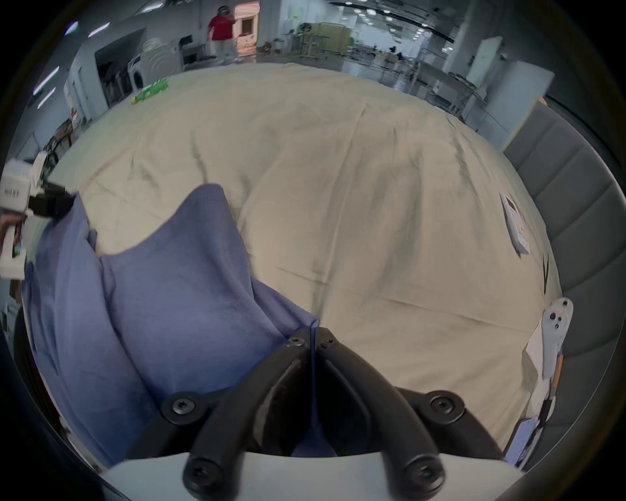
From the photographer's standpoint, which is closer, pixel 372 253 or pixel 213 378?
pixel 213 378

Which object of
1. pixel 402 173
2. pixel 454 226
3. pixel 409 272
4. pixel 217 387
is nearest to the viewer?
pixel 217 387

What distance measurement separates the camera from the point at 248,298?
11.2 centimetres

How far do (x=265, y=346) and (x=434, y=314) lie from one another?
0.425 ft

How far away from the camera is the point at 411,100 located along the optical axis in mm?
406

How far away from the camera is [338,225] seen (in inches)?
5.83

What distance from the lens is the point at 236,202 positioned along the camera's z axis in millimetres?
147

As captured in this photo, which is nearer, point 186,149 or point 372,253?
point 372,253

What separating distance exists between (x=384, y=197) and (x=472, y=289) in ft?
0.427

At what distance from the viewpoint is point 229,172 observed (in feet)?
0.532

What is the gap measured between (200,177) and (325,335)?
7.19 inches

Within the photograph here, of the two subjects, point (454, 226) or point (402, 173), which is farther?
point (402, 173)

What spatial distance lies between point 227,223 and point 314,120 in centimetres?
20.1

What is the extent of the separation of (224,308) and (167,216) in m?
0.106

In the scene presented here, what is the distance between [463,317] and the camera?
0.123 m

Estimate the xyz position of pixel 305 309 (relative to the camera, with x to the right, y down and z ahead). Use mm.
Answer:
(-5, 38, 117)

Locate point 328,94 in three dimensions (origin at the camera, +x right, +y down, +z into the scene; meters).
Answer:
(0.032, -0.323, 0.293)

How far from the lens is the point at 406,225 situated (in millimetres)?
157

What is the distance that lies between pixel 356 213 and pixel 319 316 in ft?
0.300

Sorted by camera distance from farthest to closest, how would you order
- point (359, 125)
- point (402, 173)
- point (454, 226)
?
1. point (359, 125)
2. point (402, 173)
3. point (454, 226)

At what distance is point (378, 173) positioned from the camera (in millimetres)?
184

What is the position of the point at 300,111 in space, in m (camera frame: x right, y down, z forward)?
(-0.020, -0.218, 0.236)

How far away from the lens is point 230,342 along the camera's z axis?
0.100 m
